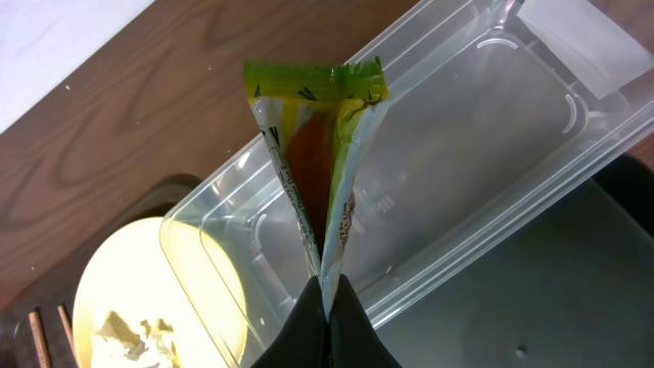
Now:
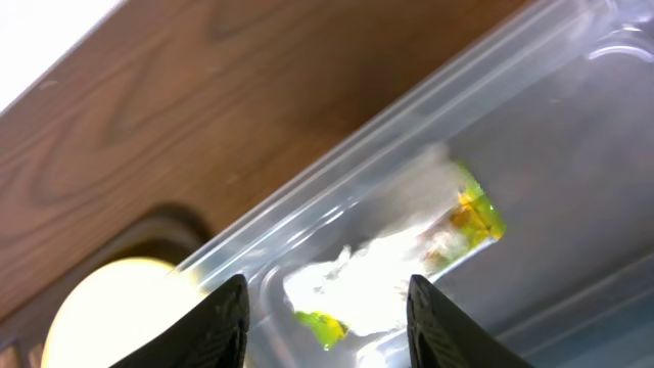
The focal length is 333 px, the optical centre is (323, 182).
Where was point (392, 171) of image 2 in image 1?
hidden
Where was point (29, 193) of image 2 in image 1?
[51, 179]
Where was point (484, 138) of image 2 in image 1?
[414, 105]
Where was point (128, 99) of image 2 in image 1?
[139, 96]
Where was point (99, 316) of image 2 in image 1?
[120, 270]
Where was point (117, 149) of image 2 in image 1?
[130, 136]
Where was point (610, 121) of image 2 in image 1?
[494, 88]
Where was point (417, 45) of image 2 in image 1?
[364, 44]
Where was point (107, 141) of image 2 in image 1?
[122, 130]
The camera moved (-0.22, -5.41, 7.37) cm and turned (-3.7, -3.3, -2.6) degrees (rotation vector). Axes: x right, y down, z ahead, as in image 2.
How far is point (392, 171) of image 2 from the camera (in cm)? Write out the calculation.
Match in image 1: hidden, so can't triangulate
Estimated depth ≈ 22.2 cm
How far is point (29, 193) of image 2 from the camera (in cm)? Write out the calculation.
Match in image 1: (51, 179)
Lens distortion: small
Without the rotation = (51, 179) rotated by (3.7, 3.3, 2.6) degrees = (82, 147)
Parallax in x = 82 - 29 = 53 px
Pixels from centre = 82 - 323 = -241 px
Depth = (focal length · move right - pixels from centre · move ahead) / parallax = (333 · (-0.22) - (-241) · 7.37) / 53 = (-73.26 - (-1776.17)) / 53 = 1702.91 / 53 = 32.1 cm
